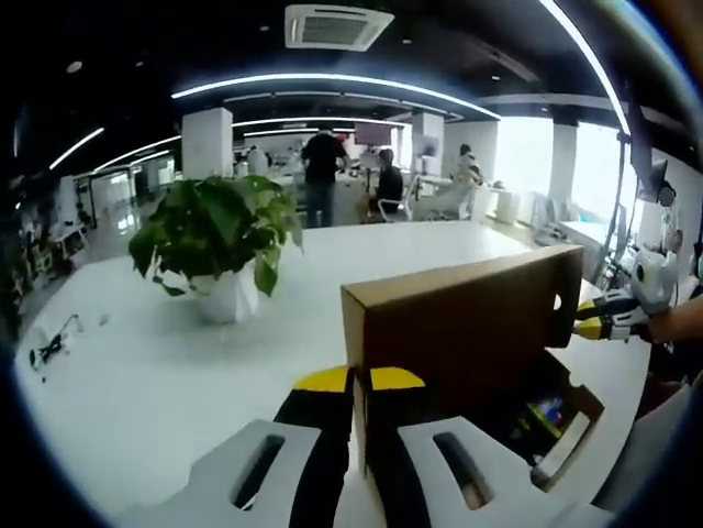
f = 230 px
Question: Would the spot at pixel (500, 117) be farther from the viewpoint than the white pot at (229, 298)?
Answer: Yep.

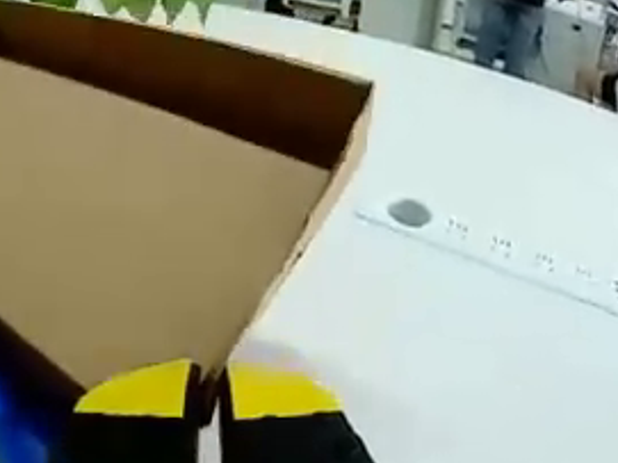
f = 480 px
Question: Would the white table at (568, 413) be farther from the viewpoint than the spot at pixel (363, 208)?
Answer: Nope.

